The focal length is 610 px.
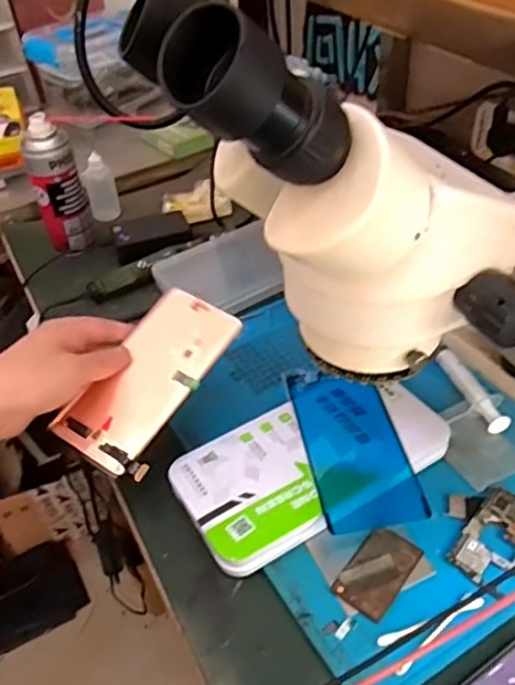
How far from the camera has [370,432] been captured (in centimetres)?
46.2

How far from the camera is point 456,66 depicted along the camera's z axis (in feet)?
2.759

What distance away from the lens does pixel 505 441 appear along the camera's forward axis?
0.475m

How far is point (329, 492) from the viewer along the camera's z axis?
42.7 cm

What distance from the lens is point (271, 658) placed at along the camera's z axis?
1.204 feet

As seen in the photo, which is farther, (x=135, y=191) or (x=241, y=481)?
(x=135, y=191)

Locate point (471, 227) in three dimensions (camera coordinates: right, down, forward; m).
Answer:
(0.100, -0.054, 0.287)

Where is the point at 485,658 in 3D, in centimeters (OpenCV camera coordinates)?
(13.3, 18.4, 35.3)

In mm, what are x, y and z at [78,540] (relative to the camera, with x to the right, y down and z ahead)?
(-369, 408, 1242)

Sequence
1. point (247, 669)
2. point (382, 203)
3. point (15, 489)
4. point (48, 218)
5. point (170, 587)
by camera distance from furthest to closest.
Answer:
point (15, 489) > point (48, 218) > point (170, 587) > point (247, 669) > point (382, 203)

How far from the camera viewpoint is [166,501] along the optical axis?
455 millimetres

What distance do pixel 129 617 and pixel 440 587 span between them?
92.1 centimetres

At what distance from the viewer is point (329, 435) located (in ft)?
1.521

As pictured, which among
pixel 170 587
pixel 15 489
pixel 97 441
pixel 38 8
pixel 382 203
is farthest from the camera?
pixel 15 489

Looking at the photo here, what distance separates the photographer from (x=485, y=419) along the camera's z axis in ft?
1.597

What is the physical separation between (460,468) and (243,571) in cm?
18.1

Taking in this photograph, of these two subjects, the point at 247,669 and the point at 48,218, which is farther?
the point at 48,218

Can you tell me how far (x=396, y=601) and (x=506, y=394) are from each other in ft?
0.643

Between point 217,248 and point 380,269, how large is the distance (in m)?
0.415

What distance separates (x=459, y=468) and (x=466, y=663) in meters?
0.142

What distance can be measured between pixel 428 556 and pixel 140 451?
8.35 inches

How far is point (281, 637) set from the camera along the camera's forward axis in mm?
375
